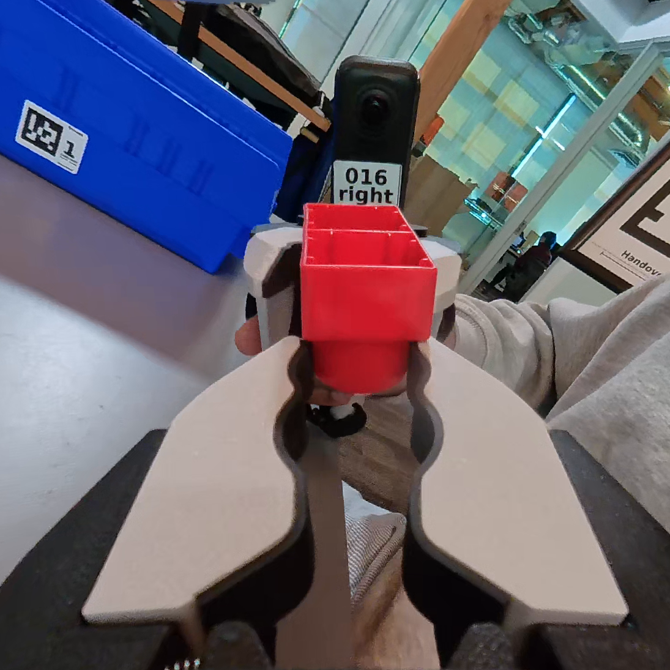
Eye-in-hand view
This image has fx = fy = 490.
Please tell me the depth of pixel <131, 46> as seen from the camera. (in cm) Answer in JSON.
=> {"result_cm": 51.0}
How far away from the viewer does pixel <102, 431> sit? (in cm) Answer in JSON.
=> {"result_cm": 21.5}
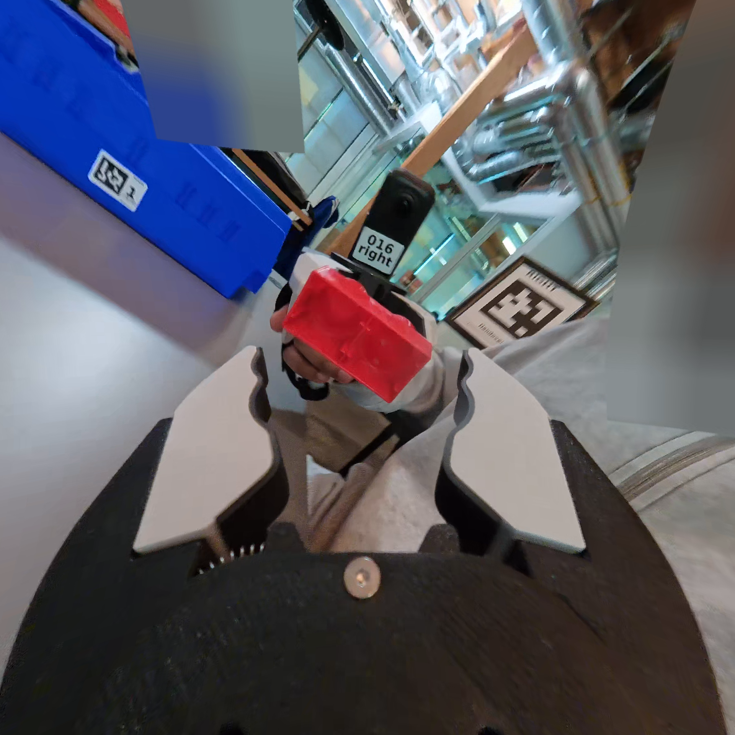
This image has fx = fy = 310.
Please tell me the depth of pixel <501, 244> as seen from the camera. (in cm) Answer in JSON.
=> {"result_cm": 453.5}
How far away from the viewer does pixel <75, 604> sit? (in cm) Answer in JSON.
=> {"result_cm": 5.0}
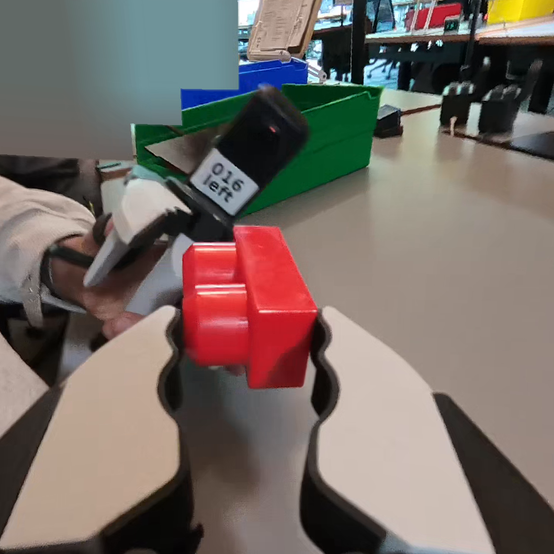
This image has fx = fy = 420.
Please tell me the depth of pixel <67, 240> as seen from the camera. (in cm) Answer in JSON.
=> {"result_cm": 31.5}
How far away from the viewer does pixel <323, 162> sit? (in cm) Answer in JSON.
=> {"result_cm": 60.1}
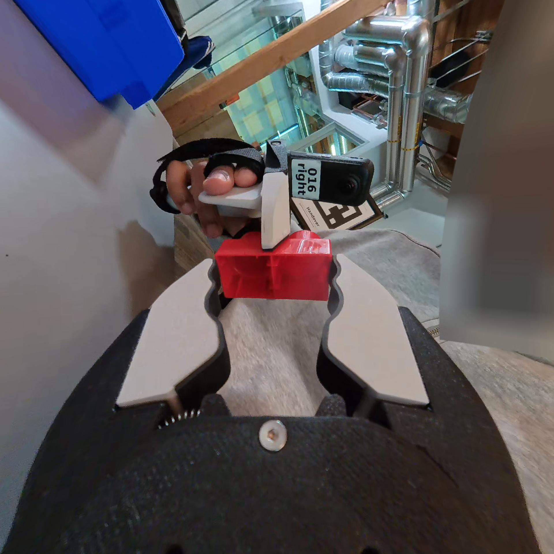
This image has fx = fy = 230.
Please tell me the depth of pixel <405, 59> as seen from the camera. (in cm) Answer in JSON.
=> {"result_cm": 209.7}
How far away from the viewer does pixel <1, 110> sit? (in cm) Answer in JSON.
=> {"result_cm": 12.9}
